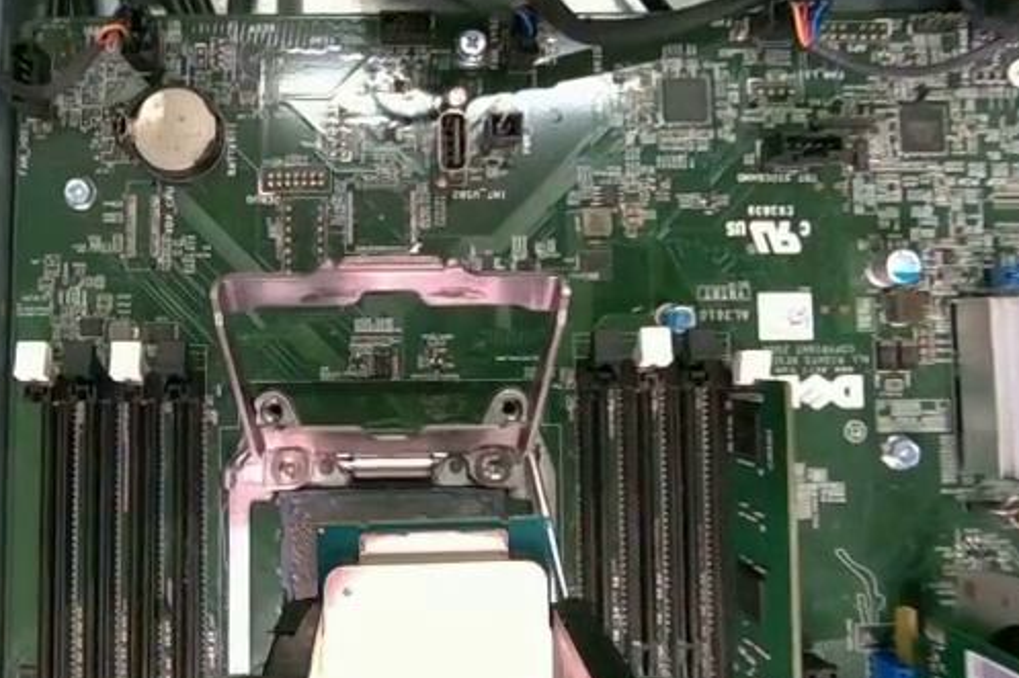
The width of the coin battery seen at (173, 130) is 2.3 centimetres.
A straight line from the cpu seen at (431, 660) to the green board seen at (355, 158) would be 11.2 centimetres long.
